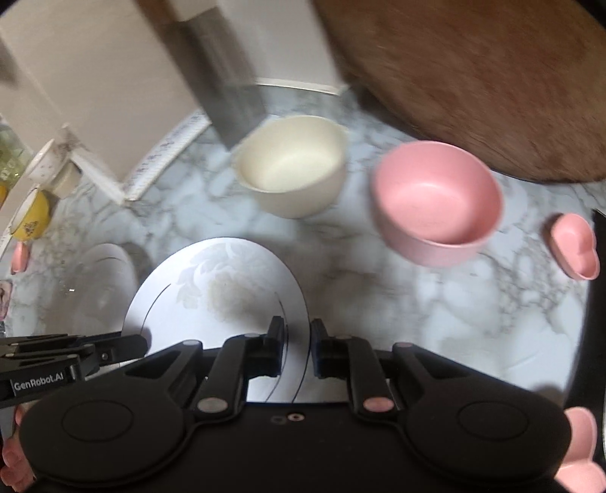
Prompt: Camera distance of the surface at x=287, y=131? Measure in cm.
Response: About 29.5 cm.

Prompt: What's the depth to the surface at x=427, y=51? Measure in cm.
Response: About 18.6 cm.

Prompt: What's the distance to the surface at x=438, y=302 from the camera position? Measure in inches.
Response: About 8.7 in.

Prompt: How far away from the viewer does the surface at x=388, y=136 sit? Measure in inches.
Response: About 12.6 in.

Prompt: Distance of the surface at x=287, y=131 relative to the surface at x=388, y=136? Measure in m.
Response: About 0.129 m.

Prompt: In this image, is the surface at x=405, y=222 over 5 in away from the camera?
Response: Yes.

